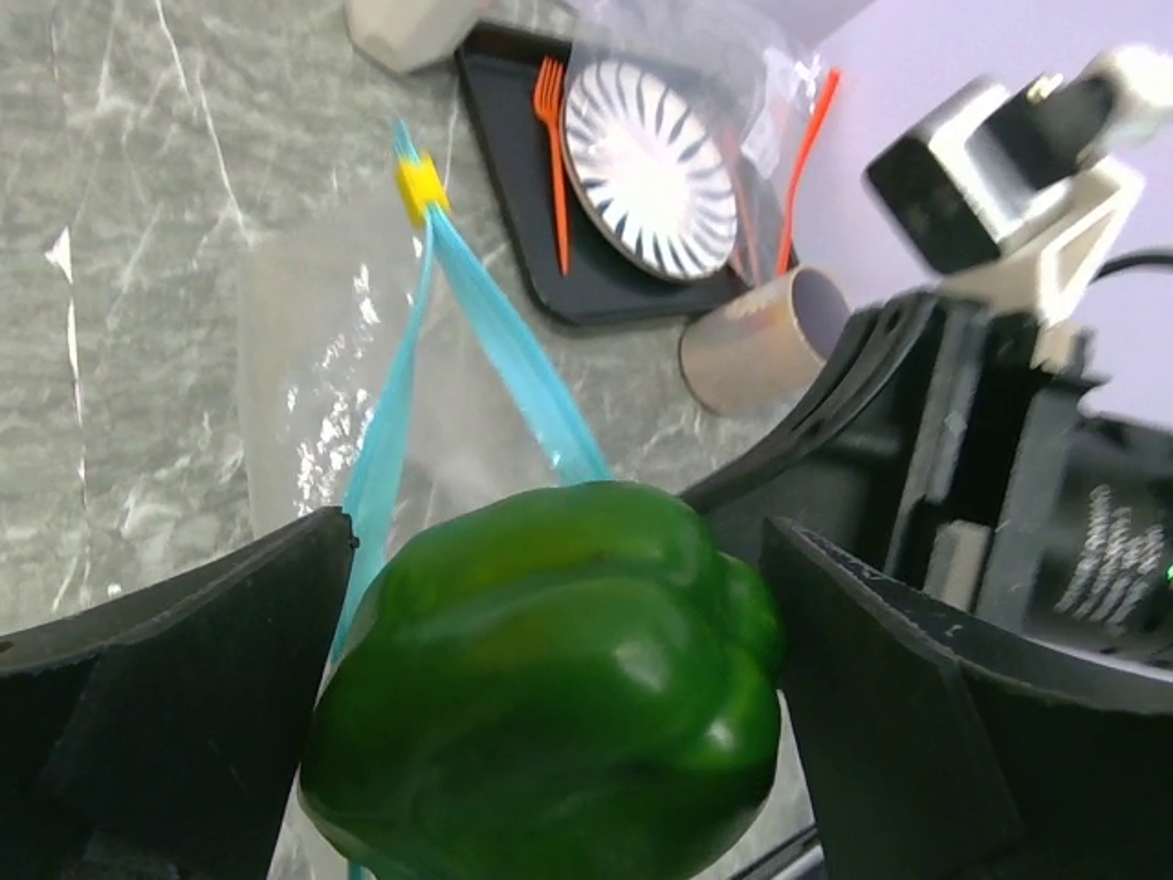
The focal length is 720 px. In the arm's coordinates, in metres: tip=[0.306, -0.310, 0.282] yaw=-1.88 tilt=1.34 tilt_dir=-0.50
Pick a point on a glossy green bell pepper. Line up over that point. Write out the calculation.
Glossy green bell pepper: pixel (548, 688)
Going straight down, the gripper lands at: (221, 643)
Error right in the picture ≈ -0.030 m (measured in the arm's xy plane; from this camera angle, the point appears right of the landing spot)
Error up in the picture ≈ -0.035 m
Picture right, in the arm's axes = (cos(yaw), sin(yaw)) = (cos(-1.88), sin(-1.88)) = (-0.304, -0.953)
Picture up, in the arm's axes = (-sin(yaw), cos(yaw)) = (0.953, -0.304)
Move = error right × picture right + error up × picture up = -0.030 × (-0.304, -0.953) + (-0.035) × (0.953, -0.304) = (-0.024, 0.039) m
New position = tip + move = (0.306, -0.310) + (-0.024, 0.039) = (0.282, -0.271) m
Distance to move = √((-0.024)² + 0.039²) = 0.046 m
Already lined up (within 0.02 m)? 0.046 ≥ 0.02, so no
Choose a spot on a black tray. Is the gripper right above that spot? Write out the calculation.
Black tray: pixel (532, 195)
Going straight down, the gripper lands at: (221, 643)
Error right in the picture ≈ 0.146 m
Error up in the picture ≈ 0.338 m
Picture right, in the arm's axes = (cos(yaw), sin(yaw)) = (cos(-1.88), sin(-1.88)) = (-0.304, -0.953)
Picture up, in the arm's axes = (-sin(yaw), cos(yaw)) = (0.953, -0.304)
Move = error right × picture right + error up × picture up = 0.146 × (-0.304, -0.953) + 0.338 × (0.953, -0.304) = (0.278, -0.242) m
New position = tip + move = (0.306, -0.310) + (0.278, -0.242) = (0.584, -0.552) m
Distance to move = √(0.278² + (-0.242)²) = 0.369 m
Lined up (within 0.02 m)? 0.369 ≥ 0.02, so no
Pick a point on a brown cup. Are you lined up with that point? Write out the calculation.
Brown cup: pixel (761, 338)
Going straight down, the gripper lands at: (221, 643)
Error right in the picture ≈ 0.302 m
Error up in the picture ≈ 0.238 m
Picture right, in the arm's axes = (cos(yaw), sin(yaw)) = (cos(-1.88), sin(-1.88)) = (-0.304, -0.953)
Picture up, in the arm's axes = (-sin(yaw), cos(yaw)) = (0.953, -0.304)
Move = error right × picture right + error up × picture up = 0.302 × (-0.304, -0.953) + 0.238 × (0.953, -0.304) = (0.135, -0.360) m
New position = tip + move = (0.306, -0.310) + (0.135, -0.360) = (0.441, -0.670) m
Distance to move = √(0.135² + (-0.360)²) = 0.384 m
Lined up (within 0.02 m)? 0.384 ≥ 0.02, so no
